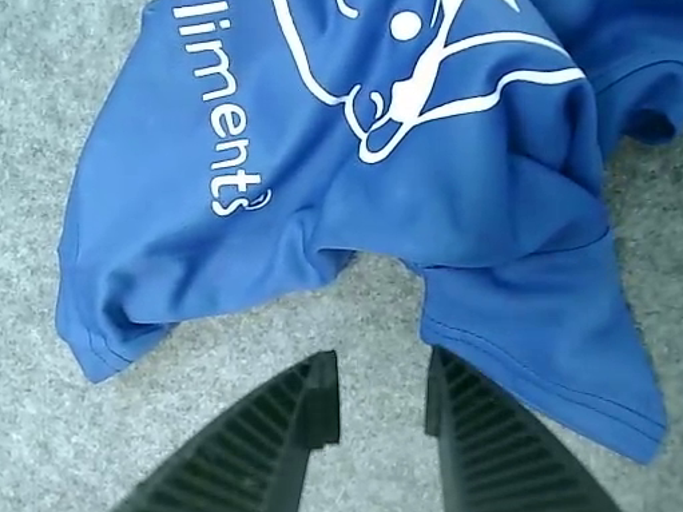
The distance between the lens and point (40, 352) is 27.3 centimetres.
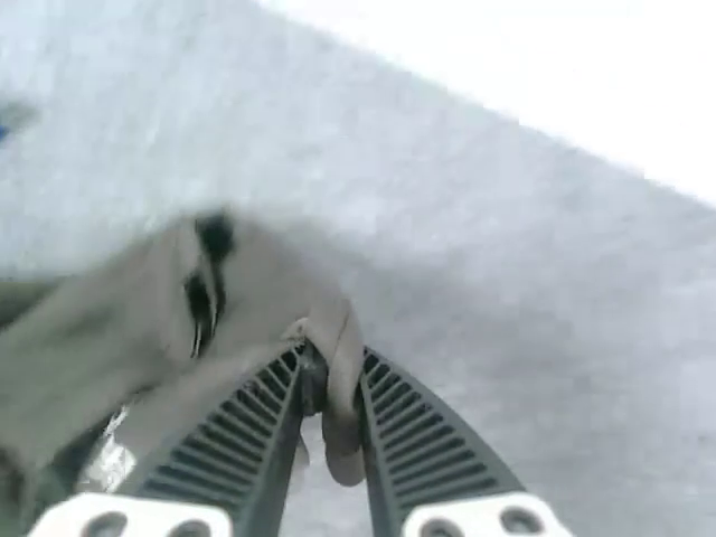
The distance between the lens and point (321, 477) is 25.3 centimetres.
